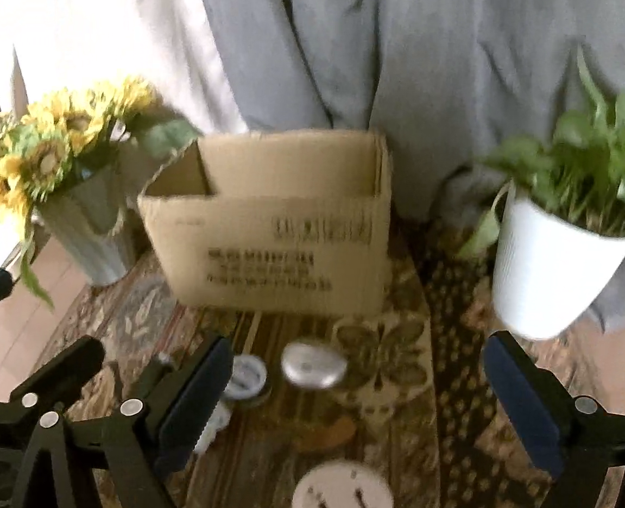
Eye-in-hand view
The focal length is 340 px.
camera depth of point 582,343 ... 10.7 in
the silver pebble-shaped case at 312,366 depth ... 11.0 in
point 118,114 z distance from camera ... 12.4 in
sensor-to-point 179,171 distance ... 13.9 in
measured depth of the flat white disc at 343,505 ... 7.1 in
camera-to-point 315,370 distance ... 10.9 in
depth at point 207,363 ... 3.7 in
